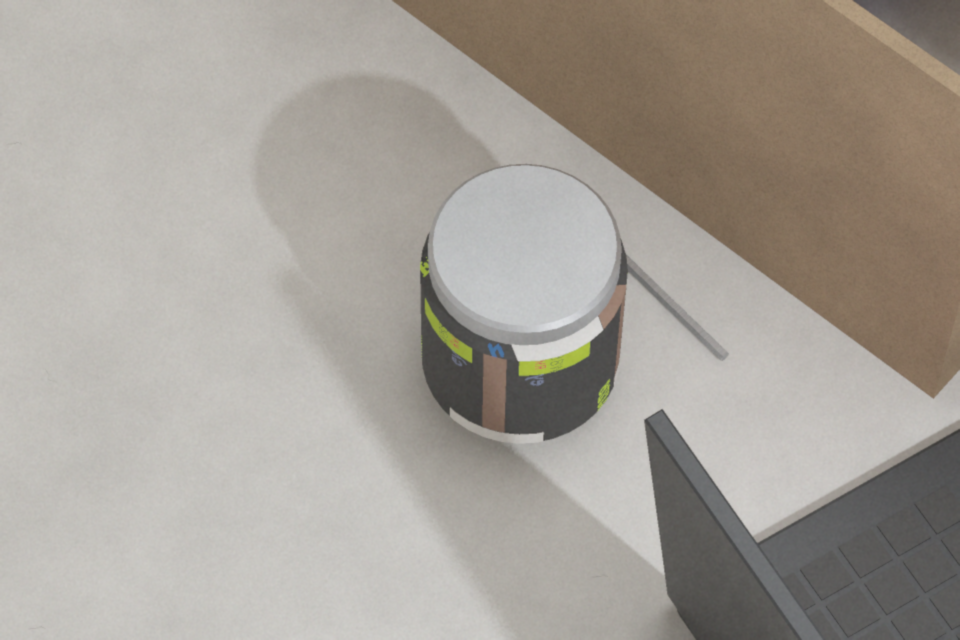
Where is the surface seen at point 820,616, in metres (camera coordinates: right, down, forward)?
(0.138, 0.120, 1.401)

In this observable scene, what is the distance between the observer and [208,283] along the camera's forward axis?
1.486 metres

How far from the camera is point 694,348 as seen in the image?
4.831 ft

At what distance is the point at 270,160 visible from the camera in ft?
4.970

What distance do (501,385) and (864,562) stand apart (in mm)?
166

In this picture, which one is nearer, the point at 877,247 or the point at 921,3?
the point at 877,247

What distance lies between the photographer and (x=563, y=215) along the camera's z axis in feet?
4.549

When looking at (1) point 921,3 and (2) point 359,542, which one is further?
(1) point 921,3

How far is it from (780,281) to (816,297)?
20 mm

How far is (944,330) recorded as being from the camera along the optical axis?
4.632 ft

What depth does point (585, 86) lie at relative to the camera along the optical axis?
1.481m

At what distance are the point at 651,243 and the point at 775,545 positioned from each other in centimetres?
15.6

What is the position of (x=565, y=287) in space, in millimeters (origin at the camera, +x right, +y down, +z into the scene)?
(34, -13, 1371)

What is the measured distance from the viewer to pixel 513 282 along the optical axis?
4.501 feet

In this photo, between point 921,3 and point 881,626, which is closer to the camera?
point 881,626

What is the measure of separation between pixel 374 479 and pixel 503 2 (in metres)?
0.213

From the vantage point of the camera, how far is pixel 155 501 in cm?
143.7
